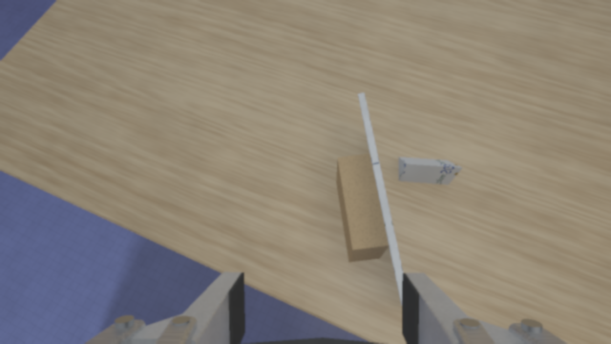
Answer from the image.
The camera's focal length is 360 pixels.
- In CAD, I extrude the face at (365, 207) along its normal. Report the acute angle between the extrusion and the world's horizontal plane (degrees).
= 90
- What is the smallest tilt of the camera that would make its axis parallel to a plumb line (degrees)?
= 24
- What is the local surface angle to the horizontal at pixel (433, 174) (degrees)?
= 90
